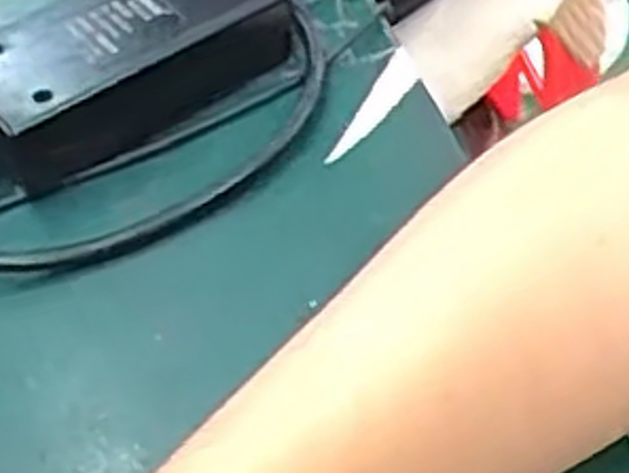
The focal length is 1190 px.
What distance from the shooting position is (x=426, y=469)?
0.912 feet

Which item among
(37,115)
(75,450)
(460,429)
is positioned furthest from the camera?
(37,115)

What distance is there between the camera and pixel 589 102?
0.356m

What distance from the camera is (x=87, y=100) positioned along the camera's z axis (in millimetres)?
411

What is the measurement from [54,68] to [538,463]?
217 millimetres

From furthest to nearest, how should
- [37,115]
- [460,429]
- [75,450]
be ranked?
[37,115] > [75,450] > [460,429]

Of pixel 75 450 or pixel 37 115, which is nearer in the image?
pixel 75 450

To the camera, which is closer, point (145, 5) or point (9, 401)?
point (9, 401)

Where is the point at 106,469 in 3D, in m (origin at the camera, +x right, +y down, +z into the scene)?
(-0.062, 0.069, 0.353)

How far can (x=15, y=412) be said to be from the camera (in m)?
0.368

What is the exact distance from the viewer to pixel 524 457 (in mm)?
302

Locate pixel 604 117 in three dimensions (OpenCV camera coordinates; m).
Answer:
(0.085, -0.035, 0.349)

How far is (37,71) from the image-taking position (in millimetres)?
416

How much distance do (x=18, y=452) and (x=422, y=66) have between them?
586 millimetres

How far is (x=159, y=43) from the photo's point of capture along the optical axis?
422 millimetres

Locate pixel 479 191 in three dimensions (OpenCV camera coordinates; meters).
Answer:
(0.046, -0.012, 0.331)

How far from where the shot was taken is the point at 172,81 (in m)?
0.433

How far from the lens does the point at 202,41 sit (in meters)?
0.430

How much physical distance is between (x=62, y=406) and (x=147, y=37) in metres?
0.136

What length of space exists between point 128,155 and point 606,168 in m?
0.179

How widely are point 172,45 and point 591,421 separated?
203mm

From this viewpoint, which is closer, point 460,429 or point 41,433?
point 460,429

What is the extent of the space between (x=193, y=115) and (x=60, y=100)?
52 millimetres
